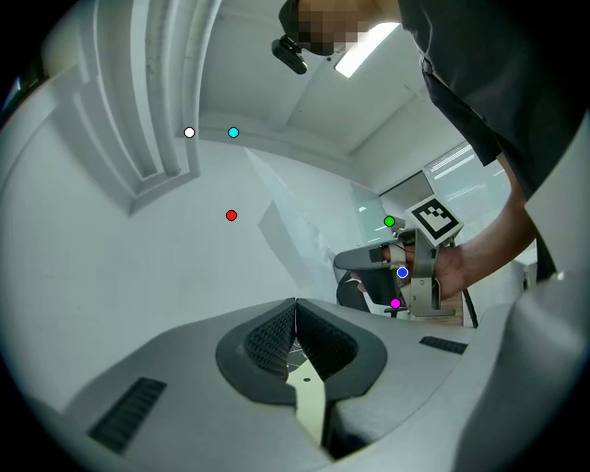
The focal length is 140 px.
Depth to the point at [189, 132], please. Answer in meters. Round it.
0.63 m

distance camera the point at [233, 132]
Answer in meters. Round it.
1.33 m

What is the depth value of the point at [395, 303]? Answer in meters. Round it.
0.18 m

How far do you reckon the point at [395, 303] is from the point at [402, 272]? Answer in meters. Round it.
0.05 m

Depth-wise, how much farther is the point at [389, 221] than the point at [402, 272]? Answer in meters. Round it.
2.21 m

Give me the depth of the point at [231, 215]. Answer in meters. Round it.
1.04 m

